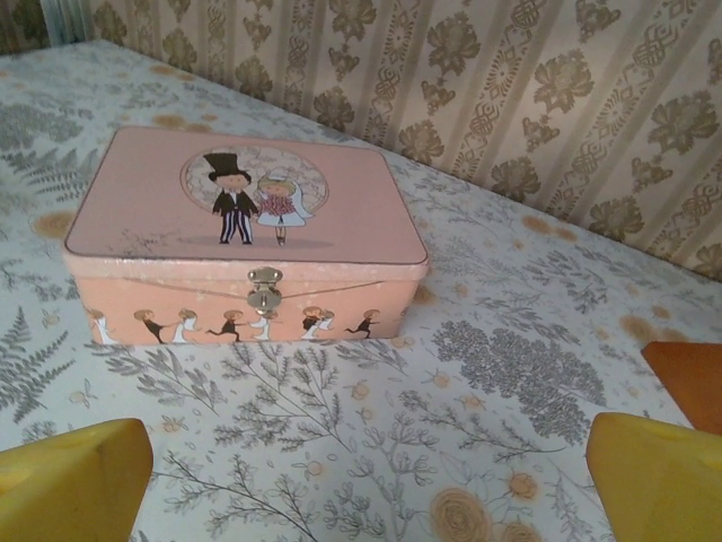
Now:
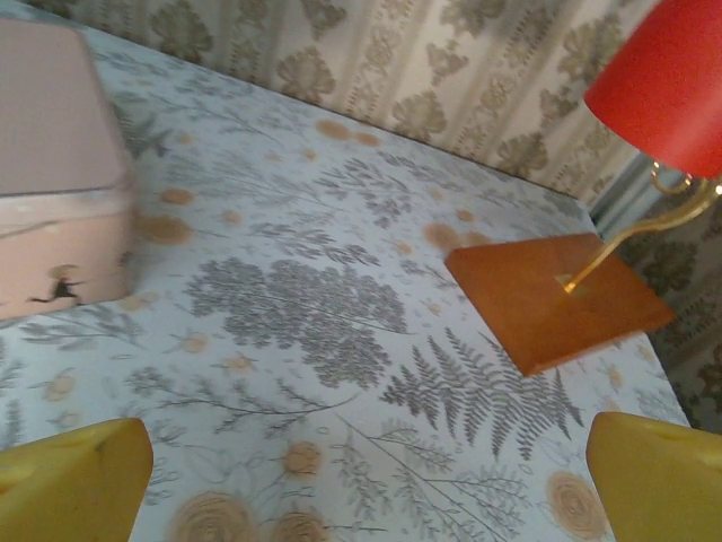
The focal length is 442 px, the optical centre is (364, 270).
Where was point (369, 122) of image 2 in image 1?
[567, 219]
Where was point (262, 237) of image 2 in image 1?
[484, 308]
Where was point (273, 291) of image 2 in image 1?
[495, 352]
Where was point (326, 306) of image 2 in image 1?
[537, 371]
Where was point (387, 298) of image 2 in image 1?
[588, 374]
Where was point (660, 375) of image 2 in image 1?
out of view
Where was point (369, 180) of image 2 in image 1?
[569, 270]
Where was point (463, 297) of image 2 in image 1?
[660, 386]
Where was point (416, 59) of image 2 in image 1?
[620, 169]
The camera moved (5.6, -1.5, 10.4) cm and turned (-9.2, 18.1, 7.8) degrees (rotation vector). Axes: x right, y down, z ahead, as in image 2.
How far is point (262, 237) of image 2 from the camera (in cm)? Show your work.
In image 1: (484, 308)
Lens distortion: small
Without the rotation = (484, 308) rotated by (9.2, -18.1, -7.8) degrees = (341, 230)
Shift in x = 341 - 262 = 79 px
Pixels from centre = 341 - 364 = -23 px
Depth = (focal length * move right - pixels from centre * move ahead) / shift = (442 * 5.6 - (-23) * 10.4) / 79 = (2475.2 - (-239.2)) / 79 = 2714.4 / 79 = 34.4 cm
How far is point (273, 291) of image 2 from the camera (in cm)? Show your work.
In image 1: (495, 352)
Lens distortion: small
Without the rotation = (495, 352) rotated by (9.2, -18.1, -7.8) degrees = (356, 270)
Shift in x = 356 - 273 = 83 px
Pixels from centre = 356 - 364 = -8 px
Depth = (focal length * move right - pixels from centre * move ahead) / shift = (442 * 5.6 - (-8) * 10.4) / 83 = (2475.2 - (-83.2)) / 83 = 2558.4 / 83 = 30.8 cm
